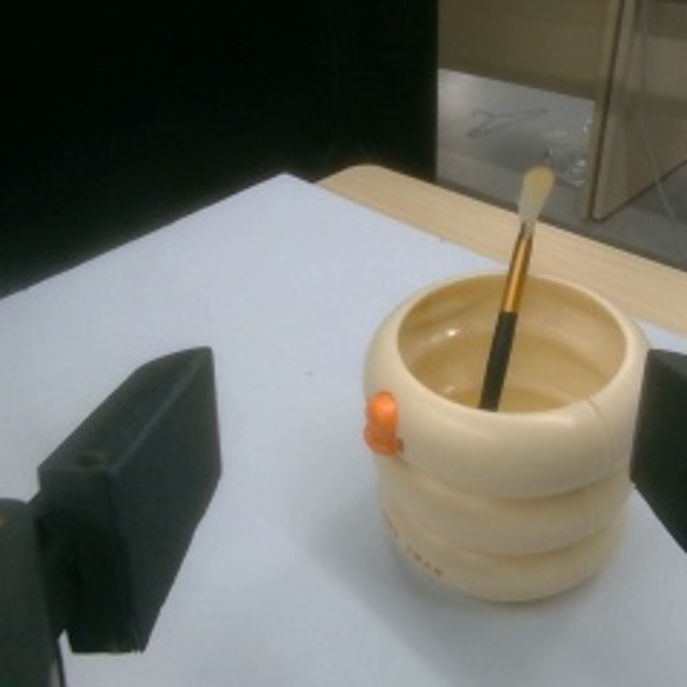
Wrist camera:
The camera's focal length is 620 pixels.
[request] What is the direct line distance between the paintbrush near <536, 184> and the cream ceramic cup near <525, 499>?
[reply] 11.9 cm
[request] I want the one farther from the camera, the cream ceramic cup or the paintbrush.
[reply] the paintbrush
